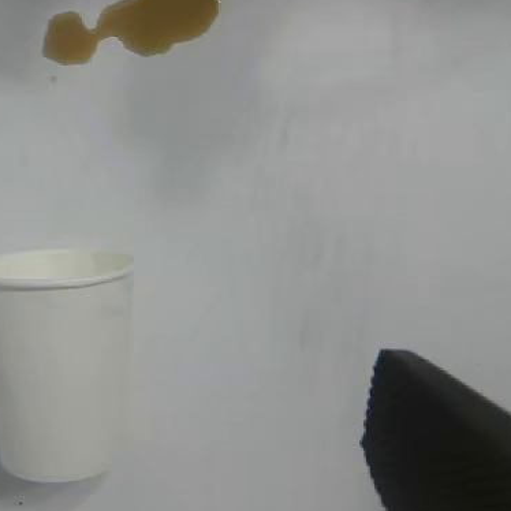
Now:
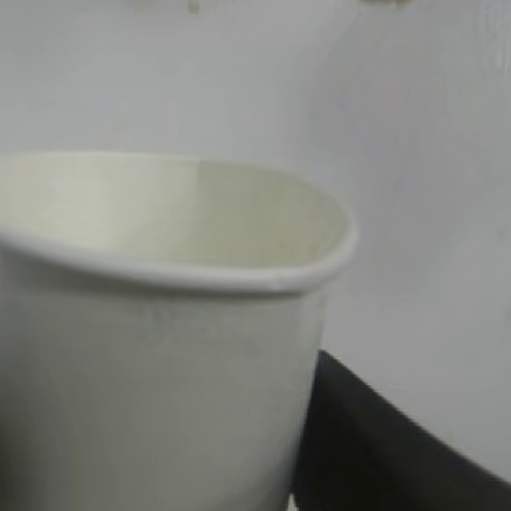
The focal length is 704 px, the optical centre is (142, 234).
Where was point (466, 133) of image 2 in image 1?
[215, 117]
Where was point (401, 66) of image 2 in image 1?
[172, 88]
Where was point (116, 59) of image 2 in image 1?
[18, 116]
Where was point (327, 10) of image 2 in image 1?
[126, 66]
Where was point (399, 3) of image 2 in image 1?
[162, 53]
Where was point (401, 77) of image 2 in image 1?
[173, 94]
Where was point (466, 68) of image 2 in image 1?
[207, 82]
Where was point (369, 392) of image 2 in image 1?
on the gripper
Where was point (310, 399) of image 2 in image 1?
on the gripper
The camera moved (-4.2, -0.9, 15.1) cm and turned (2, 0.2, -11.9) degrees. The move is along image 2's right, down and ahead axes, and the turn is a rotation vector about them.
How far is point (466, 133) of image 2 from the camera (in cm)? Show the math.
Same point in image 1: (215, 117)
Lens distortion: small
With the camera's turn undone = (215, 117) rotated by (-2, -0.2, 11.9) degrees = (232, 159)
Parallax in x = 232 - 466 = -234 px
Pixels from centre = 232 - 142 = 90 px
Depth = (focal length * move right - pixels from centre * move ahead) / parallax = (704 * (-4.2) - 90 * 15.1) / (-234) = (-2956.8 - 1359) / (-234) = -4315.8 / (-234) = 18.4 cm
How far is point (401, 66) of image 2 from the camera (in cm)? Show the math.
Same point in image 1: (172, 88)
Lens distortion: small
With the camera's turn undone = (172, 88) rotated by (-2, -0.2, 11.9) degrees = (196, 122)
Parallax in x = 196 - 401 = -205 px
Pixels from centre = 196 - 142 = 54 px
Depth = (focal length * move right - pixels from centre * move ahead) / parallax = (704 * (-4.2) - 54 * 15.1) / (-205) = (-2956.8 - 815.4) / (-205) = -3772.2 / (-205) = 18.4 cm
